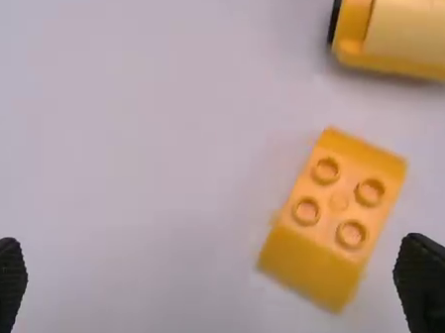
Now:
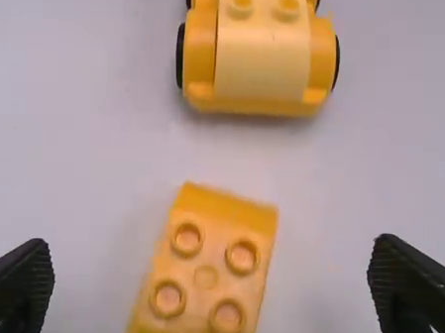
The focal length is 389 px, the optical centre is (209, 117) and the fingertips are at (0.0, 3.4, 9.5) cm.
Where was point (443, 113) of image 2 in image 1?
out of view
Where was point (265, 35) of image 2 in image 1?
[423, 2]
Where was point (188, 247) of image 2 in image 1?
[326, 177]
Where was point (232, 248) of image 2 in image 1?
[363, 183]
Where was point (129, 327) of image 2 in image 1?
[274, 226]
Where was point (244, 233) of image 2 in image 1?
[375, 174]
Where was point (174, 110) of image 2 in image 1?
[319, 64]
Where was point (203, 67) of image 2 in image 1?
[356, 27]
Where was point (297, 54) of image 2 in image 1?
out of view
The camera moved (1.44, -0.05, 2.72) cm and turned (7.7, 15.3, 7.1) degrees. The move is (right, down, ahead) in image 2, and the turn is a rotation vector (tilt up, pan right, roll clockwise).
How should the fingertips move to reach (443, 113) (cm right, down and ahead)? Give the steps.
Match in image 1: out of view, so can't triangulate
Estimated depth ≈ 16.4 cm
Right of the camera = (x − centre x) × depth / focal length = (443 − 209) × 16.4 / 389 = 9.9 cm
Down from the camera = (y − centre y) × depth / focal length = (113 − 117) × 16.4 / 389 = -0.2 cm
From the fingertips = (right, down, depth) − fingertips = (9.9, -0.2, 16.4) − (0.0, 3.4, 9.5) = (9.9, -3.6, 6.9) cm
Between the fingers? no
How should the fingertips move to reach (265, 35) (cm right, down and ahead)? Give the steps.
Match in image 1: (423, 2)
Lens distortion: small, but the point shifts too little to triangulate reliably
Estimated depth ≈ 13.4 cm
Right of the camera = (x − centre x) × depth / focal length = (265 − 209) × 13.4 / 389 = 1.9 cm
Down from the camera = (y − centre y) × depth / focal length = (35 − 117) × 13.4 / 389 = -2.8 cm
From the fingertips = (right, down, depth) − fingertips = (1.9, -2.8, 13.4) − (0.0, 3.4, 9.5) = (1.9, -6.2, 3.9) cm
Between the fingers? no
